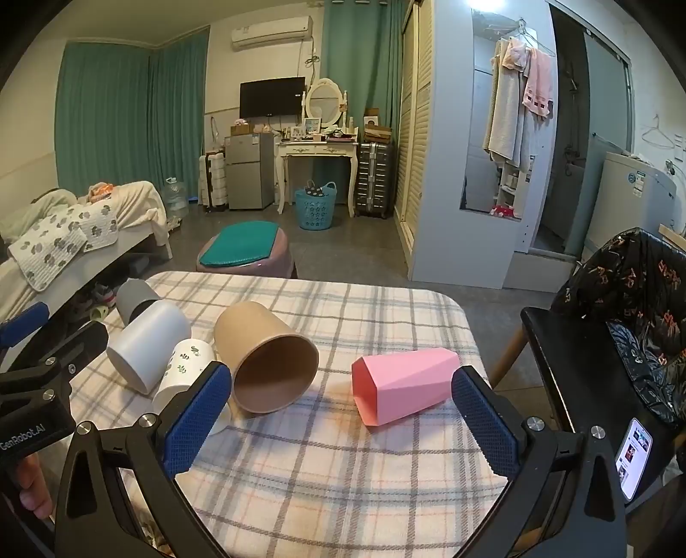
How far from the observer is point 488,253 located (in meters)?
1.332

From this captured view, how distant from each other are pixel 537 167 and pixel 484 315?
0.875 metres

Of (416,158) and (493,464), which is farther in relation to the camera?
(416,158)

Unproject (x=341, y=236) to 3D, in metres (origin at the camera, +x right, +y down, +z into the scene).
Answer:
(-0.010, -0.408, 2.029)

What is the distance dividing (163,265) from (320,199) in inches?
50.40

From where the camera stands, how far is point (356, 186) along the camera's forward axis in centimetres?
233.0

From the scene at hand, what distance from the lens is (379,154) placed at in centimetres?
212.4

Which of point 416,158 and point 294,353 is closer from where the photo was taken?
point 294,353

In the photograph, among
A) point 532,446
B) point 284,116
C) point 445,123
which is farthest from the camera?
point 284,116

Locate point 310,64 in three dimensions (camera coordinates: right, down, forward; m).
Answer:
(-0.339, -2.339, 2.004)

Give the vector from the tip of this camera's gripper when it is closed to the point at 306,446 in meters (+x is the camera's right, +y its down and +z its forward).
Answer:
(-0.034, 0.104, 0.077)

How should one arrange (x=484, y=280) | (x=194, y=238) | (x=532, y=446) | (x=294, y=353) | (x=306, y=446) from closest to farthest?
(x=532, y=446) → (x=306, y=446) → (x=294, y=353) → (x=484, y=280) → (x=194, y=238)

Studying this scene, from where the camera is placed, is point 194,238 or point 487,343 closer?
point 487,343

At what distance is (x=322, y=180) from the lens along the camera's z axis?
253.7cm

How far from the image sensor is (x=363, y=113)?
2.243 m

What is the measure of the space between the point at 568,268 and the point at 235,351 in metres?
1.975

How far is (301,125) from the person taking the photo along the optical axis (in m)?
2.335

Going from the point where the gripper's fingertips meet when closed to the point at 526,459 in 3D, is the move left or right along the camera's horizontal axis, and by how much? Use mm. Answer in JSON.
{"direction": "right", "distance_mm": 48}

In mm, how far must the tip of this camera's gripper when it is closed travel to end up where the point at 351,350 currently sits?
189

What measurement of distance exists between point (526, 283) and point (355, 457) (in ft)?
5.599

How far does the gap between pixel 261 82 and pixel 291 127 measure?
2.257 feet

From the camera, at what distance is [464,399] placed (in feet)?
0.298

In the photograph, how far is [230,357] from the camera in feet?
0.668

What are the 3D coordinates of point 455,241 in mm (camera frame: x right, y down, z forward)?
(603, -256, 1322)

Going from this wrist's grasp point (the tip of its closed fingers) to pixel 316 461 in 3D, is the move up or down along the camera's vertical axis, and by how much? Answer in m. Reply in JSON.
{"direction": "down", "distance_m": 0.113}

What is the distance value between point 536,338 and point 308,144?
7.676 ft

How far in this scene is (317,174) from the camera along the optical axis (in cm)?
250.8
